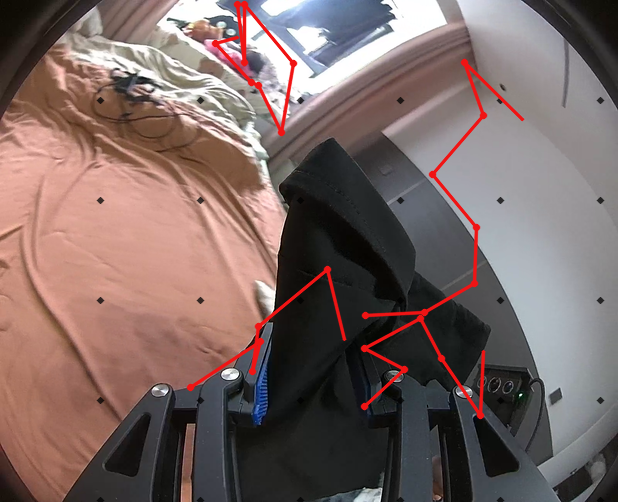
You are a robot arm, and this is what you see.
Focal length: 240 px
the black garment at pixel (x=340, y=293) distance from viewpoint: 8.8 cm
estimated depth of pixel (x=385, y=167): 163.0 cm
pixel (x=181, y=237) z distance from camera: 46.2 cm
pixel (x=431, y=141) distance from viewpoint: 146.9 cm
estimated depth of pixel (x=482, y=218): 115.9 cm
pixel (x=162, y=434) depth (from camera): 4.4 cm
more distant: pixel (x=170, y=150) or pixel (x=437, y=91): pixel (x=437, y=91)
